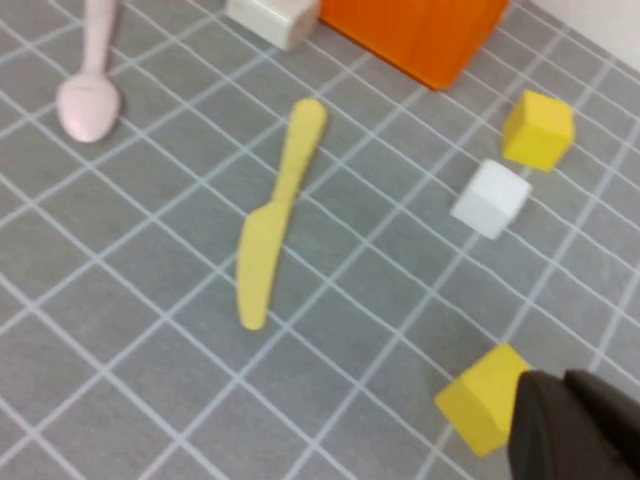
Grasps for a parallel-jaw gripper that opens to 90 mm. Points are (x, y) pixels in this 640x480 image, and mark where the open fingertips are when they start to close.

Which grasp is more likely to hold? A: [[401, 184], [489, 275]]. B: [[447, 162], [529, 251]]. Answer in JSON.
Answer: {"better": "B", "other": "misses"}

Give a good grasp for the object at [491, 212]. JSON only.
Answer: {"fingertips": [[448, 182], [522, 230]]}

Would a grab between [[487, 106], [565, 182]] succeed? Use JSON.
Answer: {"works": true}

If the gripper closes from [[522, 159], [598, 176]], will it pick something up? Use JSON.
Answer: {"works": false, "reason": "finger_hits_object"}

